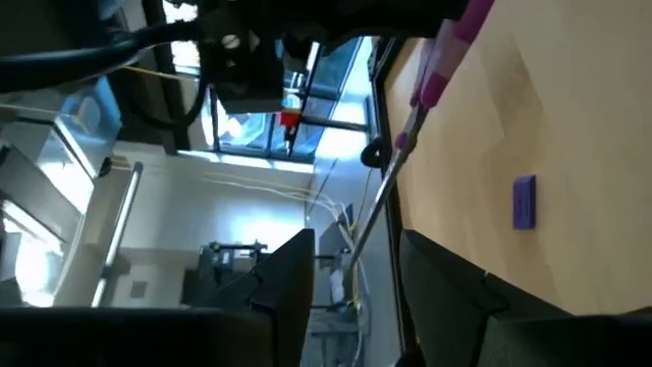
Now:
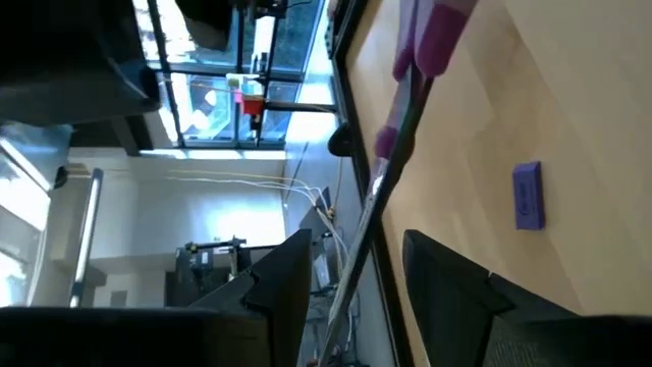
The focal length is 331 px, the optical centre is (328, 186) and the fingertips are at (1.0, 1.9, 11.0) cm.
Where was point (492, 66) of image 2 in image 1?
[505, 97]
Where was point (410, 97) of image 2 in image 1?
[416, 116]
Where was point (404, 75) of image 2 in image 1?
[415, 105]
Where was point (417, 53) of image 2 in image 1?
[423, 90]
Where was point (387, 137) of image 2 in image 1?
[402, 139]
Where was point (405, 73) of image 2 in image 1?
[416, 104]
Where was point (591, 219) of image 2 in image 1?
[570, 223]
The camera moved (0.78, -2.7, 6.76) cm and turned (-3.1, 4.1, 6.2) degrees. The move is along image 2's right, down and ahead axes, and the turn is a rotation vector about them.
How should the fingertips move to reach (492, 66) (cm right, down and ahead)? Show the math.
In image 1: (505, 97)
Lens distortion: small
With the camera's turn undone = (505, 97) rotated by (3.1, -4.1, -6.2) degrees = (467, 64)
Parallax in x = 467 - 492 = -25 px
Pixels from centre = 467 - 328 = 139 px
Depth = (focal length × move right - pixels from centre × move ahead) / parallax = (331 × 0.78 - 139 × 6.76) / (-25) = (258.18 - 939.64) / (-25) = -681.46 / (-25) = 27.3 cm
Right of the camera = (x - centre x) × depth / focal length = (492 - 328) × 27.3 / 331 = 13.5 cm
Down from the camera = (y - centre y) × depth / focal length = (66 - 186) × 27.3 / 331 = -9.9 cm
Offset = (right, down, depth) - fingertips = (13.5, -9.9, 27.3) - (1.0, 1.9, 11.0) = (12.5, -11.8, 16.3) cm
Between the fingers? no
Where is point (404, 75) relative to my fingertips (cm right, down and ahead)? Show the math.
In image 1: (415, 105)
Lens distortion: too large to triangulate
Depth by eye ≈ 10.1 cm
Right of the camera = (x - centre x) × depth / focal length = (404 - 328) × 10.1 / 331 = 2.3 cm
Down from the camera = (y - centre y) × depth / focal length = (75 - 186) × 10.1 / 331 = -3.4 cm
Offset = (right, down, depth) - fingertips = (2.3, -3.4, 10.1) - (1.0, 1.9, 11.0) = (1.3, -5.3, -0.9) cm
Between the fingers? no
